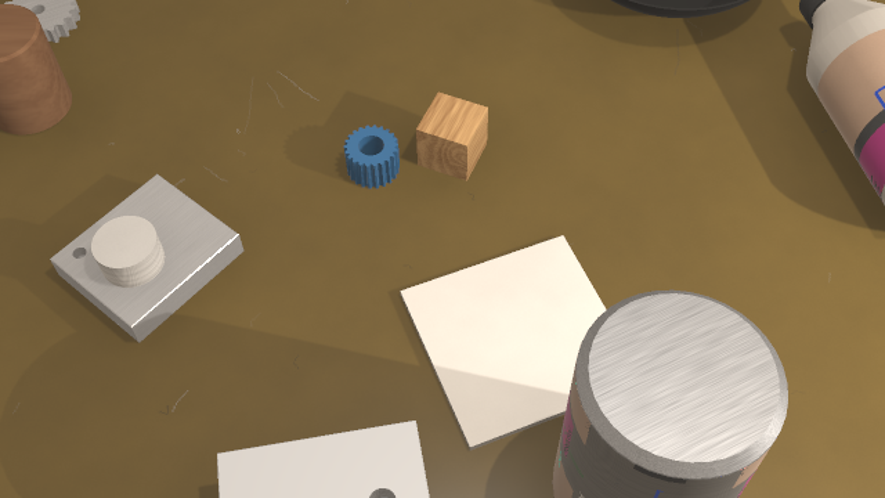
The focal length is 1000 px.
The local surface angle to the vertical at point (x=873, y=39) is 66 degrees.
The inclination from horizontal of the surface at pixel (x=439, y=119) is 0 degrees.
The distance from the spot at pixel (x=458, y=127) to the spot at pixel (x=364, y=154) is 5.6 centimetres.
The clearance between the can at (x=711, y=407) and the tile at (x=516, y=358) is 0.8 centimetres.
